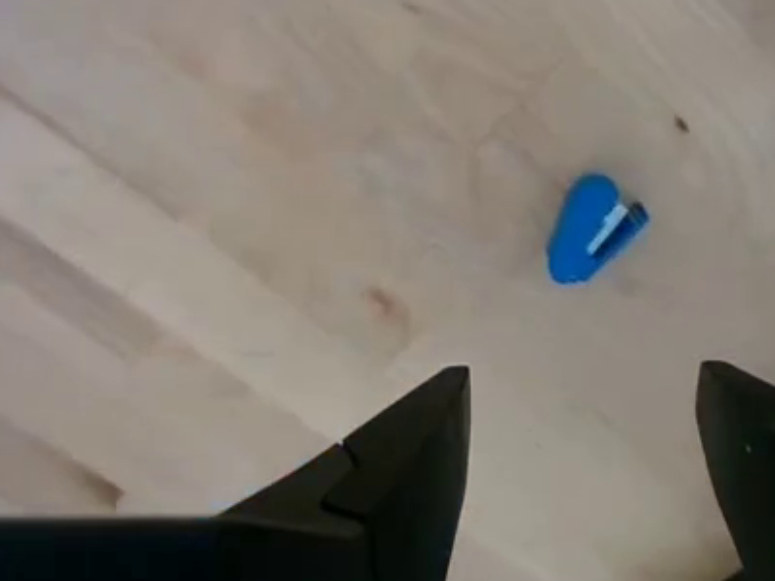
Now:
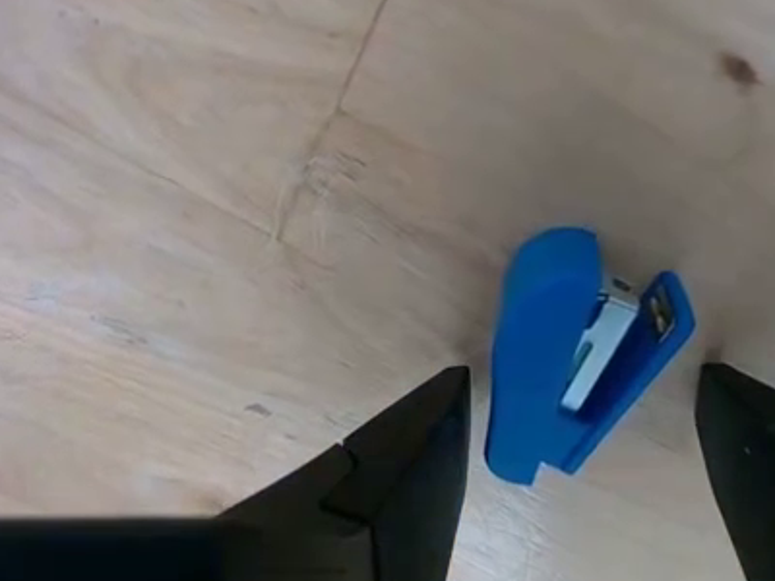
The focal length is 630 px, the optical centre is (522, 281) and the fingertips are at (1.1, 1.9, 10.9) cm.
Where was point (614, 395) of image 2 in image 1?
[612, 242]
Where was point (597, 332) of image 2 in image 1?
[609, 218]
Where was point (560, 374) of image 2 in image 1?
[589, 235]
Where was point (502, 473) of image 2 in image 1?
[555, 271]
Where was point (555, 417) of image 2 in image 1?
[583, 255]
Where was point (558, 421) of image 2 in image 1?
[584, 257]
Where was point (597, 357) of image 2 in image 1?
[606, 230]
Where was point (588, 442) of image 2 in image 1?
[595, 268]
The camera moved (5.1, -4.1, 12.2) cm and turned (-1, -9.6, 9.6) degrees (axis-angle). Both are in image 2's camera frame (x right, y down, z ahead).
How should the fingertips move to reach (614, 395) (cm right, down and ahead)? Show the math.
In image 1: (612, 242)
Lens distortion: small
With the camera's turn undone = (612, 242) rotated by (1, 9.6, -9.6) degrees = (714, 205)
Shift in y = 205 - 395 = -190 px
Pixels from centre = 205 - 281 = -76 px
Depth = (focal length * move down - pixels from centre * move ahead) / shift = (630 * (-4.1) - (-76) * 12.2) / (-190) = (-2583 - (-927.2)) / (-190) = -1655.8 / (-190) = 8.7 cm
Right of the camera = (x - centre x) * depth / focal length = (614 - 522) * 8.7 / 630 = 1.3 cm
Down from the camera = (y - centre y) * depth / focal length = (395 - 281) * 8.7 / 630 = 1.6 cm
From the fingertips = (right, down, depth) - fingertips = (1.3, 1.6, 8.7) - (1.1, 1.9, 10.9) = (0.2, -0.3, -2.2) cm
Between the fingers? maybe
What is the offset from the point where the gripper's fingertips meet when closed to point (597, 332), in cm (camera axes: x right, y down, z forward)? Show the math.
In image 1: (609, 218)
Lens distortion: small
With the camera's turn undone = (609, 218) rotated by (1, 9.6, -9.6) degrees = (707, 181)
Shift in y = 181 - 332 = -151 px
Pixels from centre = 181 - 281 = -100 px
Depth = (focal length * move down - pixels from centre * move ahead) / shift = (630 * (-4.1) - (-100) * 12.2) / (-151) = (-2583 - (-1220)) / (-151) = -1363 / (-151) = 9.0 cm
Right of the camera = (x - centre x) * depth / focal length = (597 - 522) * 9.0 / 630 = 1.1 cm
Down from the camera = (y - centre y) * depth / focal length = (332 - 281) * 9.0 / 630 = 0.7 cm
From the fingertips = (right, down, depth) - fingertips = (1.1, 0.7, 9.0) - (1.1, 1.9, 10.9) = (0.0, -1.2, -1.9) cm
Between the fingers? maybe
